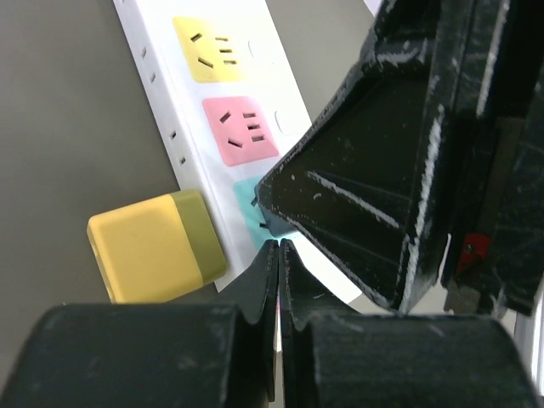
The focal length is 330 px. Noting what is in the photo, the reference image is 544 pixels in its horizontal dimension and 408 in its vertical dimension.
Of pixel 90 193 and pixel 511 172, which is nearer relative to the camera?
pixel 511 172

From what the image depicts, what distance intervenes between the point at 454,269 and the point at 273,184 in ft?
0.250

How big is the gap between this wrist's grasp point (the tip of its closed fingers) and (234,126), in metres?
0.060

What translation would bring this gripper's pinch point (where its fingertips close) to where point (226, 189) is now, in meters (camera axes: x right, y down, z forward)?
(-0.022, -0.025, 0.000)

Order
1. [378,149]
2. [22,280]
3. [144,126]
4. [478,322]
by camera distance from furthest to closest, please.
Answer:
[144,126] → [22,280] → [378,149] → [478,322]

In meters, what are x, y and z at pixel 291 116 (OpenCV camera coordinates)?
(0.009, -0.048, 0.184)

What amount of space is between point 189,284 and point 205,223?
26 millimetres

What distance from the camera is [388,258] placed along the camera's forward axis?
0.098 metres

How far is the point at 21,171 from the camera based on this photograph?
5.47 inches

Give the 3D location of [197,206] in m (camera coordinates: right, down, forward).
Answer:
(-0.032, 0.001, 0.142)

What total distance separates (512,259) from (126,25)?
184 mm

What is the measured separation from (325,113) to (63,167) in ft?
0.388

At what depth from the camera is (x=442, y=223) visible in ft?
0.258

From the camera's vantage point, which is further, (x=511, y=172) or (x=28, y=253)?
(x=28, y=253)

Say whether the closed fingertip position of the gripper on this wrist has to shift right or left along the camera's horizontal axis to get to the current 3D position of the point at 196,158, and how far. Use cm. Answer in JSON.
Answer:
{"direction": "left", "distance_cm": 3.5}

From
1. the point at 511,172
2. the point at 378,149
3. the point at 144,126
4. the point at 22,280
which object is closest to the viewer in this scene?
the point at 511,172

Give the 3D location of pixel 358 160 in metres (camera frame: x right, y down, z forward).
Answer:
(0.025, -0.013, 0.101)

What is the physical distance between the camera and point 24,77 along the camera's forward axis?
0.489 ft

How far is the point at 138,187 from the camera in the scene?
16.2 cm

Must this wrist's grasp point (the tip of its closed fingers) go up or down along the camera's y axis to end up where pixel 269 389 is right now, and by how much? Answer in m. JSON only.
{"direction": "down", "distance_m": 0.025}

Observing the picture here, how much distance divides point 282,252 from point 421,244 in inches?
2.32

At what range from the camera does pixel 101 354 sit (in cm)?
3.4

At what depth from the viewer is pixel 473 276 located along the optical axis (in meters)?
0.072

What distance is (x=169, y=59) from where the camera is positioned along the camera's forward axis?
151 mm

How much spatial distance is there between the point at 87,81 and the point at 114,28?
36 millimetres

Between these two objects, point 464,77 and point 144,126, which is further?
point 144,126

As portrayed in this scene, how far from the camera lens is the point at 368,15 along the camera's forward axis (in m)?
0.326
